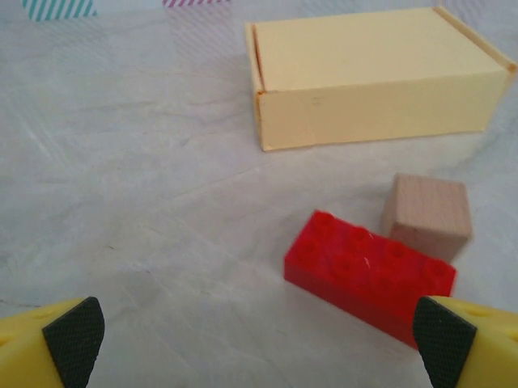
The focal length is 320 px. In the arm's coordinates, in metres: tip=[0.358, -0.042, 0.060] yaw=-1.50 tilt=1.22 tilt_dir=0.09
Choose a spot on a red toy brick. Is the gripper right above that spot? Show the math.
Red toy brick: at (368, 271)
Where the gripper would land: (263, 363)
Offset right in the picture ~ 0.043 m
Offset up in the picture ~ 0.027 m
Picture right, in the arm's axes = (cos(yaw), sin(yaw)) = (cos(-1.50), sin(-1.50)) = (0.071, -0.997)
Picture up, in the arm's axes = (-sin(yaw), cos(yaw)) = (0.997, 0.071)
Move = offset right * picture right + offset up * picture up = 0.043 * (0.071, -0.997) + 0.027 * (0.997, 0.071) = (0.030, -0.041) m
Goal = tip + move = (0.358, -0.042) + (0.030, -0.041) = (0.388, -0.083) m
Distance to move = sqrt(0.030**2 + (-0.041)**2) = 0.051 m
Lined up (within 0.02 m)? 0.051 >= 0.02, so no
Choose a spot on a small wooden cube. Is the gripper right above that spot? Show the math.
Small wooden cube: at (426, 214)
Where the gripper would land: (263, 363)
Offset right in the picture ~ 0.070 m
Offset up in the picture ~ 0.045 m
Picture right, in the arm's axes = (cos(yaw), sin(yaw)) = (cos(-1.50), sin(-1.50)) = (0.071, -0.997)
Picture up, in the arm's axes = (-sin(yaw), cos(yaw)) = (0.997, 0.071)
Move = offset right * picture right + offset up * picture up = 0.070 * (0.071, -0.997) + 0.045 * (0.997, 0.071) = (0.050, -0.067) m
Goal = tip + move = (0.358, -0.042) + (0.050, -0.067) = (0.408, -0.109) m
Distance to move = sqrt(0.050**2 + (-0.067)**2) = 0.084 m
Lined up (within 0.02 m)? 0.084 >= 0.02, so no
